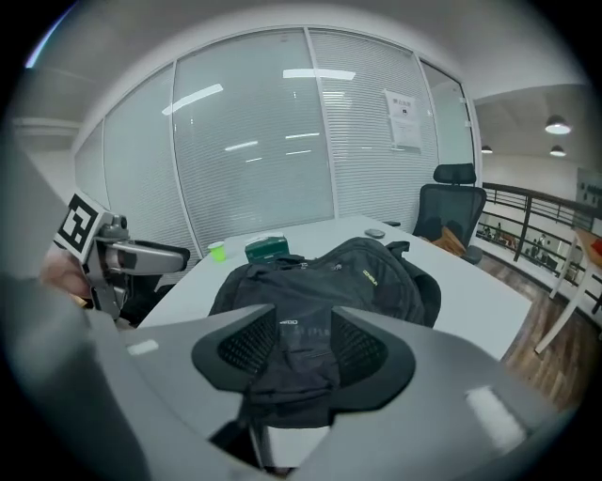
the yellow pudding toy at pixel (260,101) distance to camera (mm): not in view
